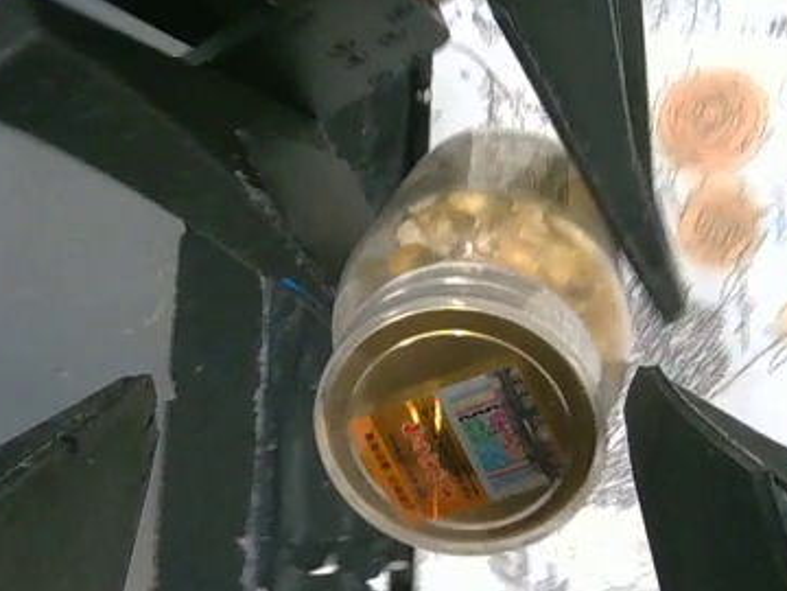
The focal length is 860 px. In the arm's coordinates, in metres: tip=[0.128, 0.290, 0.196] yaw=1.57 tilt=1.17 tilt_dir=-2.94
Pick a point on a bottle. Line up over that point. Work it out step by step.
Bottle: pixel (471, 386)
Going straight down, the gripper lands at: (613, 455)
Error right in the picture ≈ 0.026 m (measured in the arm's xy plane; from this camera angle, the point appears left of the landing spot)
Error up in the picture ≈ -0.004 m
Picture right, in the arm's axes = (cos(yaw), sin(yaw)) = (cos(1.57), sin(1.57)) = (0.001, 1.000)
Picture up, in the arm's axes = (-sin(yaw), cos(yaw)) = (-1.000, 0.001)
Move = error right × picture right + error up × picture up = 0.026 × (0.001, 1.000) + (-0.004) × (-1.000, 0.001) = (0.004, 0.026) m
New position = tip + move = (0.128, 0.290) + (0.004, 0.026) = (0.132, 0.316) m
Length of the move = √(0.004² + 0.026²) = 0.026 m
Lined up before moving (within 0.02 m)? 0.026 ≥ 0.02, so no
